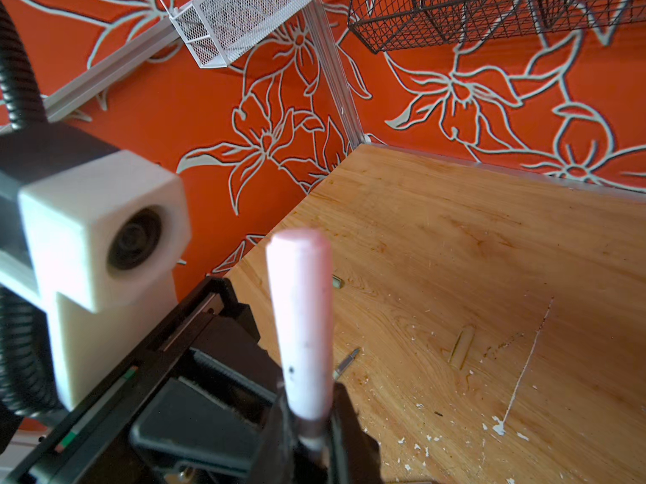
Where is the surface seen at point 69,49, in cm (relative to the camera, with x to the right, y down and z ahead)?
(-40.3, -28.7, 43.0)

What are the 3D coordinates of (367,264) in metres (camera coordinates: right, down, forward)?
(0.081, 0.039, 0.536)

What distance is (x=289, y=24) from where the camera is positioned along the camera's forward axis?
626 millimetres

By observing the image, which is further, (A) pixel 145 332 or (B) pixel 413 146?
(B) pixel 413 146

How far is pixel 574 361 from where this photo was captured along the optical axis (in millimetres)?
335

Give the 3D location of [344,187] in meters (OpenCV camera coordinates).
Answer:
(0.053, -0.128, 0.713)

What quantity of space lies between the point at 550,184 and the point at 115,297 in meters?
0.61

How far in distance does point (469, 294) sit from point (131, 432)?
43.5cm

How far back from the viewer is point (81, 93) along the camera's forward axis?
0.44m

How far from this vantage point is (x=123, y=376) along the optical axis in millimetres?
107

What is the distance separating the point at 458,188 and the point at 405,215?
0.11 metres

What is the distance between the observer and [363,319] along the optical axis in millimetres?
469

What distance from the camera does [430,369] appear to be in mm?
386

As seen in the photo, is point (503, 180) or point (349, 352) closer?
point (349, 352)

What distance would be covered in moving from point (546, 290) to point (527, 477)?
20.8 centimetres

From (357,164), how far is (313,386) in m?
0.72

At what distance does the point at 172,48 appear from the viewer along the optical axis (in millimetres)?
511

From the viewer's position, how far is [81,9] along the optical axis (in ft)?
1.39

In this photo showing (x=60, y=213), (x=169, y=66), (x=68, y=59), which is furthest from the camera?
(x=169, y=66)

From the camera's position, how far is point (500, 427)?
0.33 meters

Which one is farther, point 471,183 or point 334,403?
point 471,183

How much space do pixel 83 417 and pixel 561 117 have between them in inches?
24.29

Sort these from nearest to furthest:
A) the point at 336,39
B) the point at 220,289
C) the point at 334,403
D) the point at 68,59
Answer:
the point at 334,403
the point at 220,289
the point at 68,59
the point at 336,39
